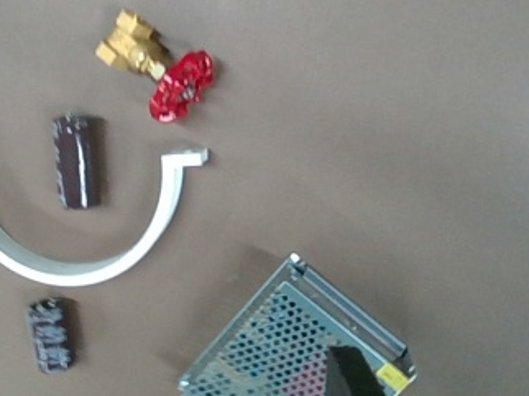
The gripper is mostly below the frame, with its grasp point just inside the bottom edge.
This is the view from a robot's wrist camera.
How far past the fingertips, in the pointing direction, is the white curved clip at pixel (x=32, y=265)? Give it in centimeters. 28.5
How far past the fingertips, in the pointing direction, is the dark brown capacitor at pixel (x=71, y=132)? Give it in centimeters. 26.2
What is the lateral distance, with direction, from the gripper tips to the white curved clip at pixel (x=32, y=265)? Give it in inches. 3.7 to the left
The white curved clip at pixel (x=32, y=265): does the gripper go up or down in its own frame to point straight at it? down
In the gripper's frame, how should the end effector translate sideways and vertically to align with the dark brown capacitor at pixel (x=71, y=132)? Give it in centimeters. 6.0 to the left / 4.5 up
